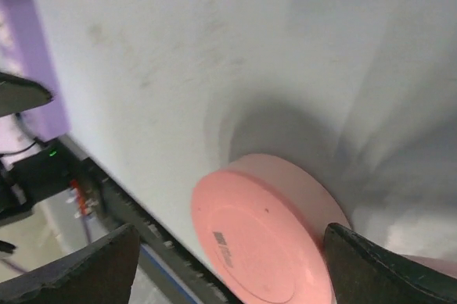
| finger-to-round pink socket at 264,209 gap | 21 mm. |
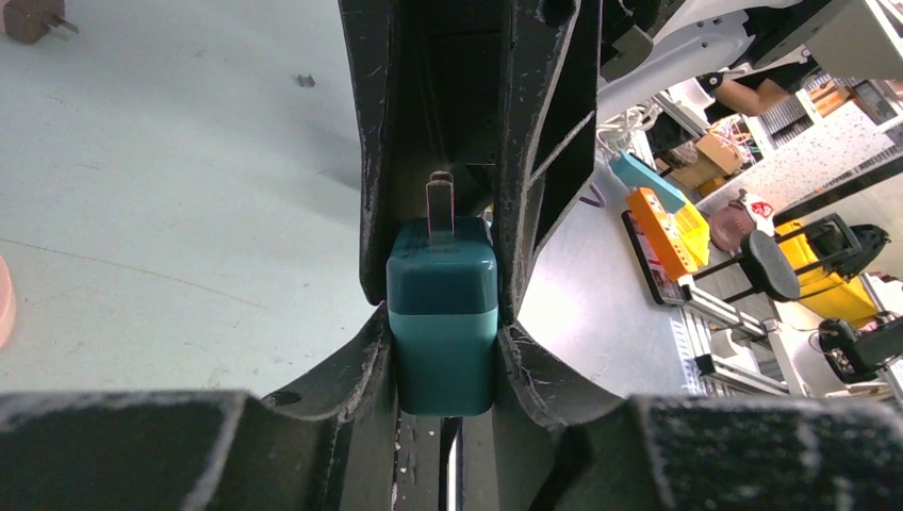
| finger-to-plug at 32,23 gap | 379 mm. |
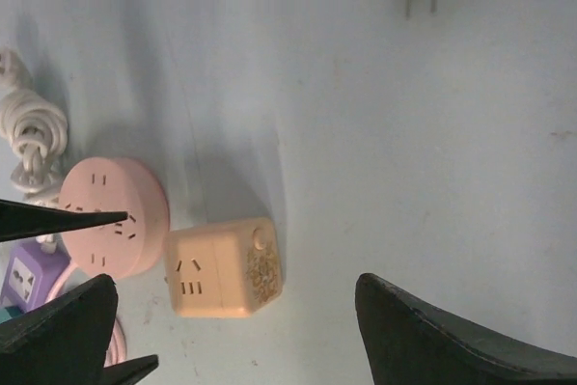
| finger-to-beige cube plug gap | 96 mm. |
